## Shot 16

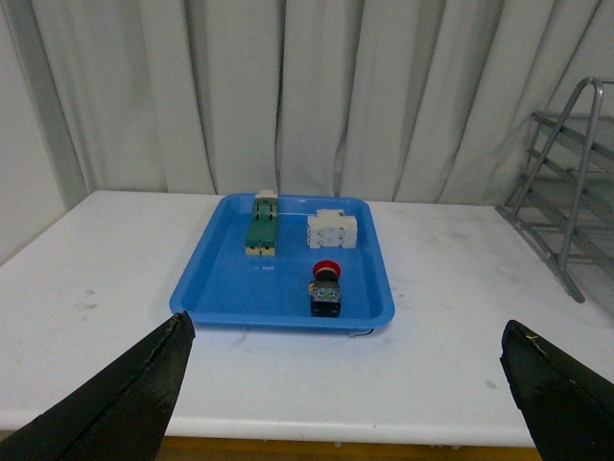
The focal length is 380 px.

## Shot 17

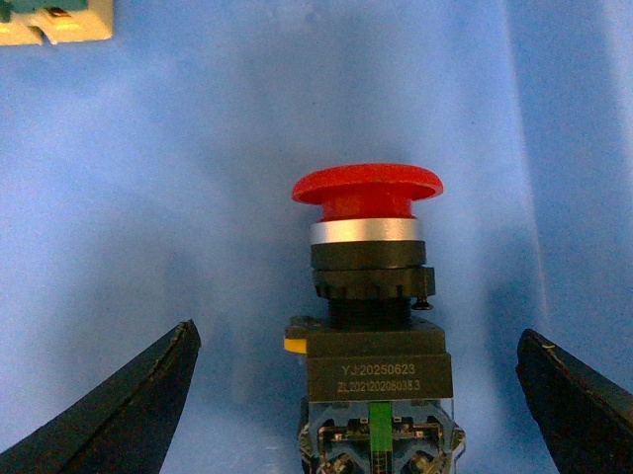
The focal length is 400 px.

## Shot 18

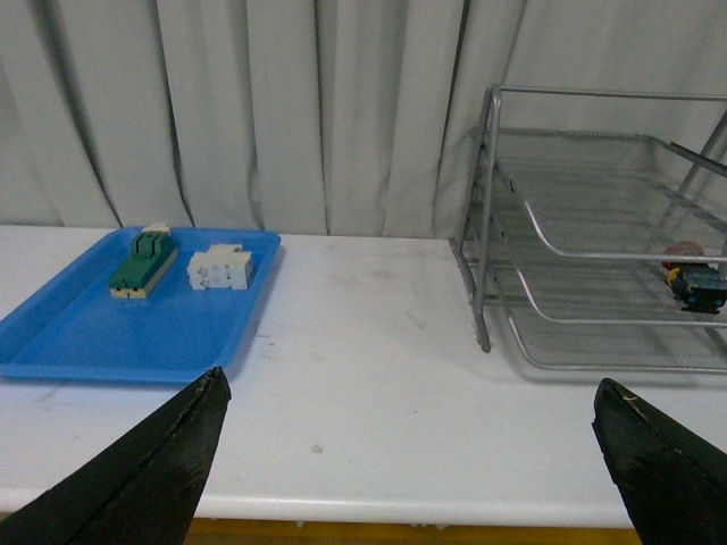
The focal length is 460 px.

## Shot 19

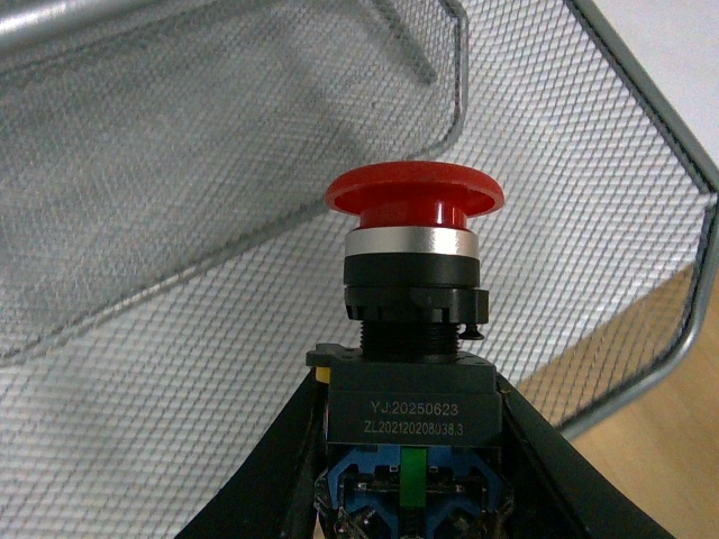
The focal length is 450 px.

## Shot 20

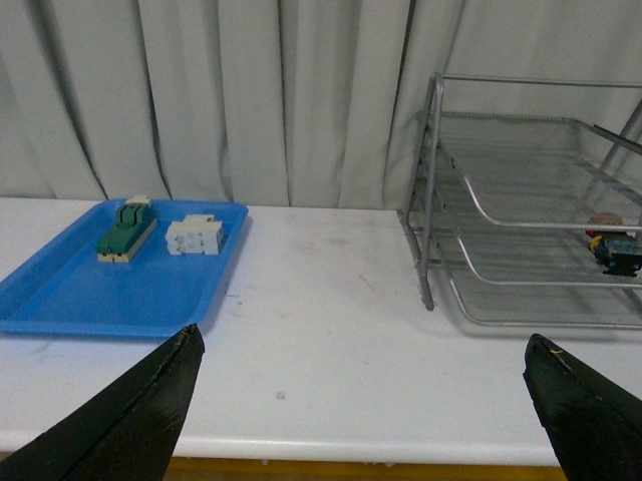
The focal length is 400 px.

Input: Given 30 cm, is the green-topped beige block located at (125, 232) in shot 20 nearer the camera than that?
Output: no
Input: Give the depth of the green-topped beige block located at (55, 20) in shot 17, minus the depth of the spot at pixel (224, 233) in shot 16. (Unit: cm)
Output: -50.1 cm
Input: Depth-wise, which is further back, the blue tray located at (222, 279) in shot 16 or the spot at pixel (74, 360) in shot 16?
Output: the blue tray located at (222, 279) in shot 16
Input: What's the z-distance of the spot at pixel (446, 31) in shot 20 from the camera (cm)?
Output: 57.8 cm
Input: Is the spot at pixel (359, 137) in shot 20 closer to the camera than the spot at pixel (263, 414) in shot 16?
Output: no
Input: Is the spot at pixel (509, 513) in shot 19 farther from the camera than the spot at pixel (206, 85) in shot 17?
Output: no
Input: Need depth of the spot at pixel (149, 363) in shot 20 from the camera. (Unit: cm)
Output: 8.2 cm
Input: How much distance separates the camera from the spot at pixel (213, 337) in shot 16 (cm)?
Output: 44.3 cm
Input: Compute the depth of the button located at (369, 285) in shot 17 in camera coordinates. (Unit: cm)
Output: 8.7 cm
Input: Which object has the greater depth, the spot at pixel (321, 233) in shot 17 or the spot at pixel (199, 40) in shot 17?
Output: the spot at pixel (199, 40) in shot 17
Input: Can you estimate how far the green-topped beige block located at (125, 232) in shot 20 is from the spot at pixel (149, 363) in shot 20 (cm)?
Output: 58.9 cm
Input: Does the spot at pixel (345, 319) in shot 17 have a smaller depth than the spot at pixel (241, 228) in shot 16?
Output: yes
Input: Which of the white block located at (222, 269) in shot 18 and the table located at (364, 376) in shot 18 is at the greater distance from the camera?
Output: the white block
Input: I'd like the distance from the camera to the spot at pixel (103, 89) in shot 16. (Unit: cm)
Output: 63.2 cm
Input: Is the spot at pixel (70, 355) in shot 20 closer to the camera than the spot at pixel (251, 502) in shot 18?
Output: no
